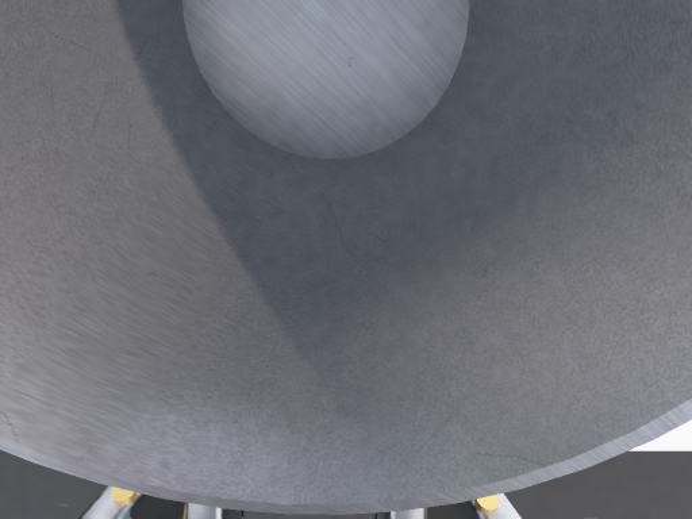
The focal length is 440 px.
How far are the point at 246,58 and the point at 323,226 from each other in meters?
0.038

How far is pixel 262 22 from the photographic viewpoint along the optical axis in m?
0.086

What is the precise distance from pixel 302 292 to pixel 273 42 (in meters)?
0.051

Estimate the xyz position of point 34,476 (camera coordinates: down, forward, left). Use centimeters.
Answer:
(10.9, 22.0, 15.6)

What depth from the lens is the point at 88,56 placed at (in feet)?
0.212

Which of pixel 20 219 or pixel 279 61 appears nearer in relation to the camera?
pixel 20 219

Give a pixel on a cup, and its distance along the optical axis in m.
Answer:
(342, 245), 0.085 m

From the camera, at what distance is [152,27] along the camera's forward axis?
7.7 centimetres

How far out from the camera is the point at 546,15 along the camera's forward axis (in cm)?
6.0

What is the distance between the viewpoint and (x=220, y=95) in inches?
3.75

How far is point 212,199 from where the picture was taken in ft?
0.274

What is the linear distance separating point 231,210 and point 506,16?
0.058m

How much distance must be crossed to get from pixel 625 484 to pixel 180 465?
0.229 m

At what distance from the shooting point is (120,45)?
71 millimetres

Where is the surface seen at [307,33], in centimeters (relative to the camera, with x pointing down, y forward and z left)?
(-4.5, 8.7, 0.8)

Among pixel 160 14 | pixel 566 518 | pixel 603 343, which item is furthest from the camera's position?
pixel 566 518

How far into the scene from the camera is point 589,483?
207mm

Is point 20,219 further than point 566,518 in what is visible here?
No
